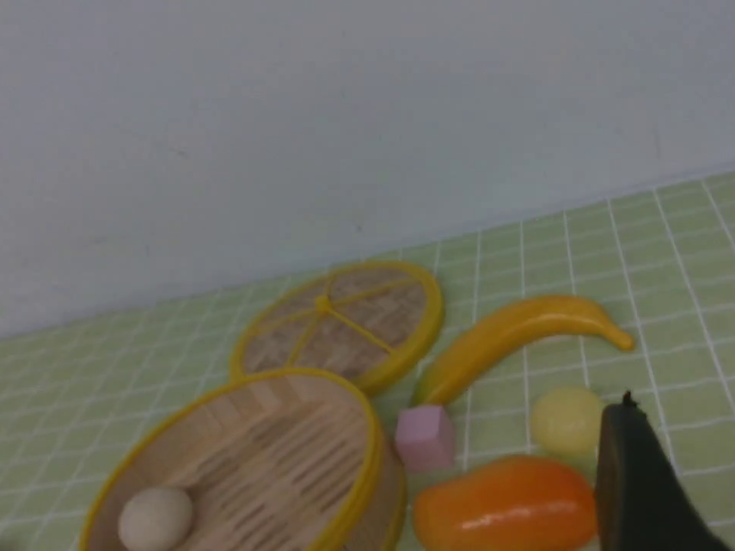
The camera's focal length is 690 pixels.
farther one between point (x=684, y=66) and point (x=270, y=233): point (x=270, y=233)
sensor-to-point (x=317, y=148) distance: 30.0 in
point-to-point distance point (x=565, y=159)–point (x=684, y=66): 5.6 in
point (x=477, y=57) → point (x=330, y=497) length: 17.1 in
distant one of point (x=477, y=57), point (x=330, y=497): point (x=477, y=57)
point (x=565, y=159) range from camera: 28.3 in
